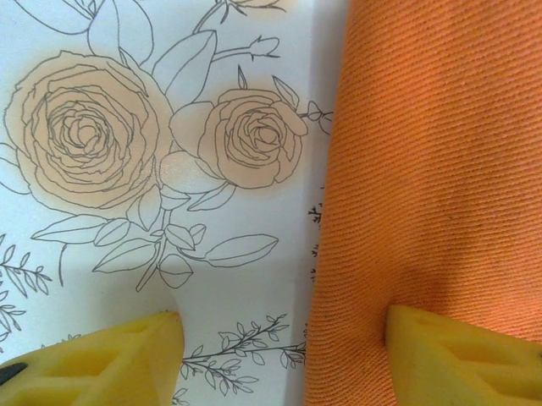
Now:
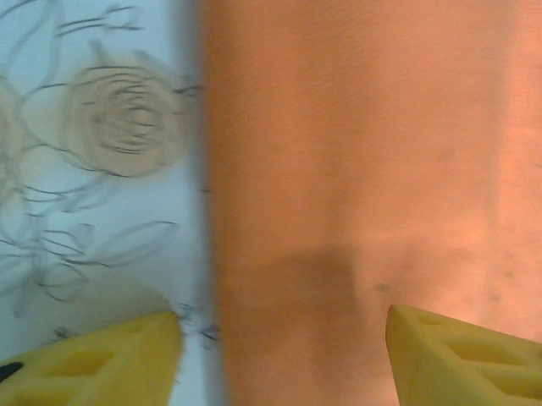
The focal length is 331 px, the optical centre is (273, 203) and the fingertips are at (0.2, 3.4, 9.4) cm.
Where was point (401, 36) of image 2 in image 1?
out of view
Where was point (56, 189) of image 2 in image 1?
[185, 189]
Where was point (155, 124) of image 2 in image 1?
[275, 143]
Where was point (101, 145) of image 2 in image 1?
[227, 157]
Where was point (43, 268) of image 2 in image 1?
[162, 255]
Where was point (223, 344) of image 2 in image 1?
[305, 362]
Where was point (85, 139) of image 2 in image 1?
[215, 150]
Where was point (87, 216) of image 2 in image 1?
[204, 217]
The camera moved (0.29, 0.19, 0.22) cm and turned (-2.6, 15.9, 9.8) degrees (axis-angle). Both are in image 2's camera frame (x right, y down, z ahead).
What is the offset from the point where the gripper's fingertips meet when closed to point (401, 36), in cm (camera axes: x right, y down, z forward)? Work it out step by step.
Same point in image 1: out of view, so can't triangulate
Depth by eye ~ 10.1 cm
Right of the camera = (x - centre x) * depth / focal length = (401 - 273) * 10.1 / 331 = 3.9 cm
Down from the camera = (y - centre y) * depth / focal length = (36 - 203) * 10.1 / 331 = -5.1 cm
From the fingertips = (right, down, depth) - fingertips = (3.9, -5.1, 10.1) - (0.2, 3.4, 9.4) = (3.7, -8.5, 0.7) cm
Would the fingertips close on that exact spot? no
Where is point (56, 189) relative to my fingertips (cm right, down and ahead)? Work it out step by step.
Same point in image 1: (185, 189)
Lens distortion: small, but the parallax is too slight for a reliable depth
Depth by eye ~ 7.5 cm
Right of the camera = (x - centre x) * depth / focal length = (56 - 273) * 7.5 / 331 = -4.9 cm
Down from the camera = (y - centre y) * depth / focal length = (189 - 203) * 7.5 / 331 = -0.3 cm
From the fingertips = (right, down, depth) - fingertips = (-4.9, -0.3, 7.5) - (0.2, 3.4, 9.4) = (-5.1, -3.7, -1.9) cm
Would the fingertips close on that exact spot? no
